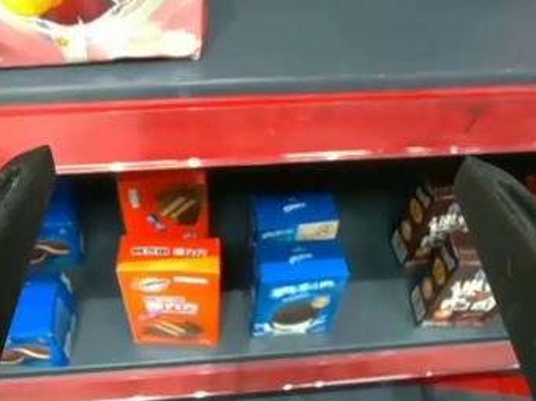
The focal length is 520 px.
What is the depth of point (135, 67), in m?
0.290
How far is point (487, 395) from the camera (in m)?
0.961
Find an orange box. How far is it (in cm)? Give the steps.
Position in the image: (169, 270)
Edge pixels: (122, 290), (218, 290)
Apparent size = 218 - 122 = 96 px
True size ≈ 9.5 cm
Distance from the camera = focal length * true size / apparent size = 520 * 9.5 / 96 = 51.5 cm
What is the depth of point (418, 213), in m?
0.627
